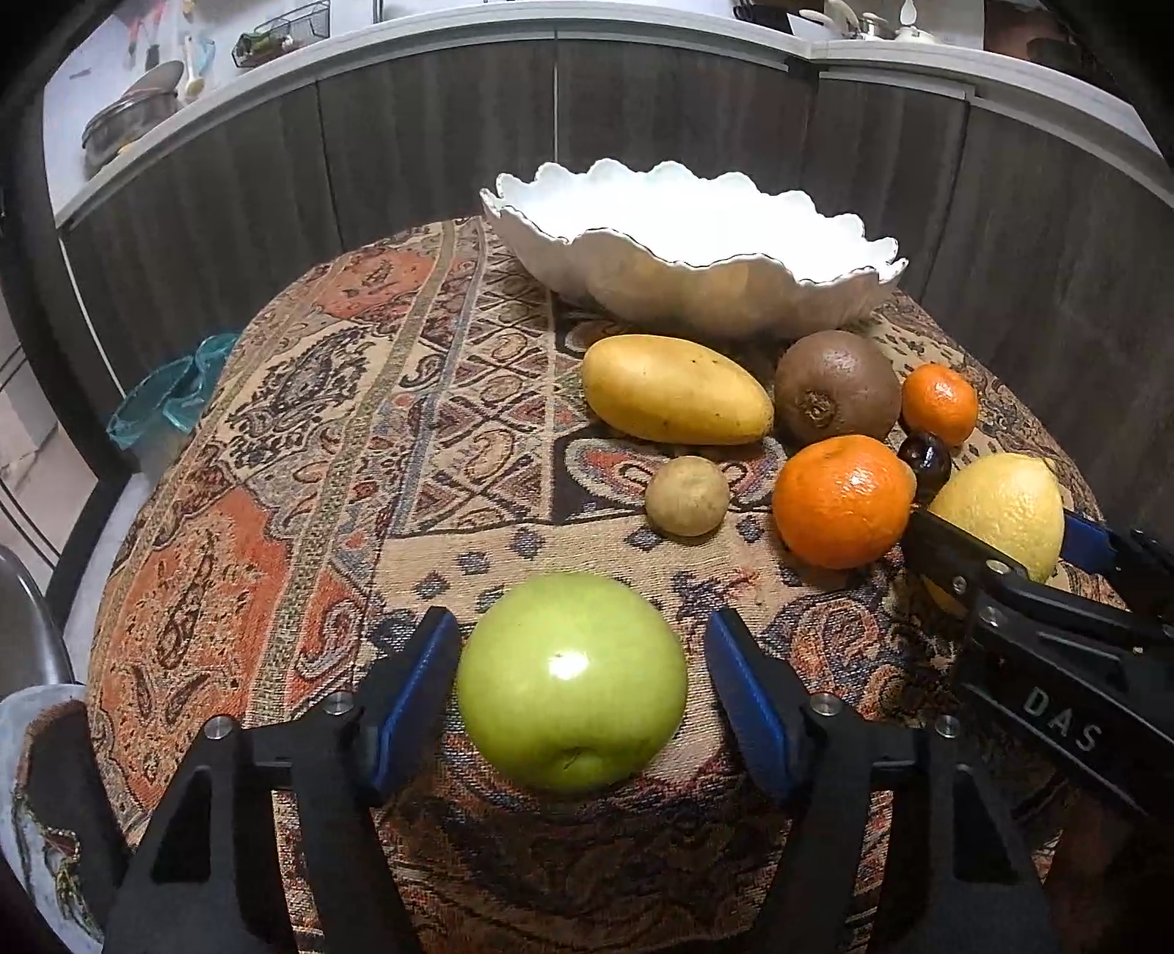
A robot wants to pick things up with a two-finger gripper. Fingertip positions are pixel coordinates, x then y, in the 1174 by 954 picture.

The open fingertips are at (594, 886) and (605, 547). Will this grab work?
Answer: Yes

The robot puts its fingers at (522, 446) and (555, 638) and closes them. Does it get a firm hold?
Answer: No

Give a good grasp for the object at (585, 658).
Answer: [[429, 692], [713, 696]]

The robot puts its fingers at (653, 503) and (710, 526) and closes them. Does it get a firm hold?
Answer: No

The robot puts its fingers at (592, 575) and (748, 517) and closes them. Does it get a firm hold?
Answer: No

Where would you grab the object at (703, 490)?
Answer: [[612, 489], [754, 533]]

